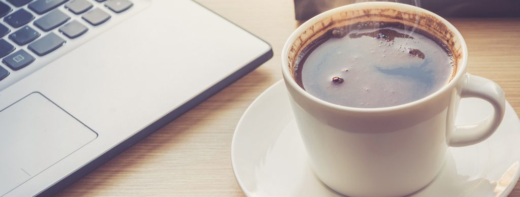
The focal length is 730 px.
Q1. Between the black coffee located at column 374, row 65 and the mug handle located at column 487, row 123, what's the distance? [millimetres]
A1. 52

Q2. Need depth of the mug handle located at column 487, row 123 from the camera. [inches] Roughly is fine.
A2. 12

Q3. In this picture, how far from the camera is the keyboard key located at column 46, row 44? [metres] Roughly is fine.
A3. 0.39

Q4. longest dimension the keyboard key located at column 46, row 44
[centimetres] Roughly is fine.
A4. 2

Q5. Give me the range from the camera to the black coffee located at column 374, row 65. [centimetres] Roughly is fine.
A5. 31

